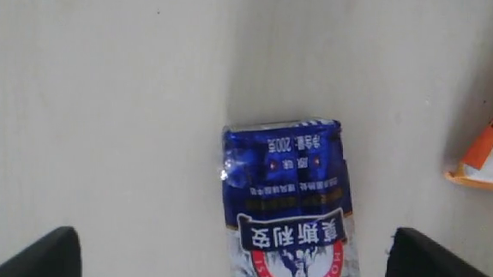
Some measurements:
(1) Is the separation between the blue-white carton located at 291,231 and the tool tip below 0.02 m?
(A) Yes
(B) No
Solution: (B)
